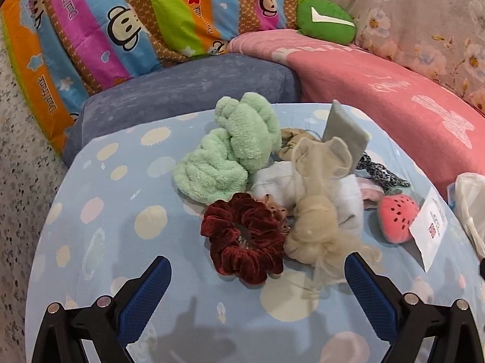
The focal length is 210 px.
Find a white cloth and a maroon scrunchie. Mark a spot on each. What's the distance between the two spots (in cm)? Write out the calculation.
White cloth: pixel (279, 180), depth: about 22.0 cm
Maroon scrunchie: pixel (250, 259), depth: about 17.1 cm
Offset in the image plane: about 7.4 cm
Depth offset = 22.0 - 17.1 = 4.9 cm
Straight-line distance = sqrt(offset in the image plane^2 + depth offset^2) = sqrt(7.4^2 + 4.9^2) = 8.9 cm
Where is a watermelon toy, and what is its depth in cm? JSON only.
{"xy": [398, 211], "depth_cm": 19.2}
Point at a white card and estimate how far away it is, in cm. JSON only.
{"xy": [428, 228], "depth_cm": 19.1}
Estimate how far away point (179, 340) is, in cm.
14.7
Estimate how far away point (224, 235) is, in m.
0.18
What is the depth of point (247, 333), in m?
0.15
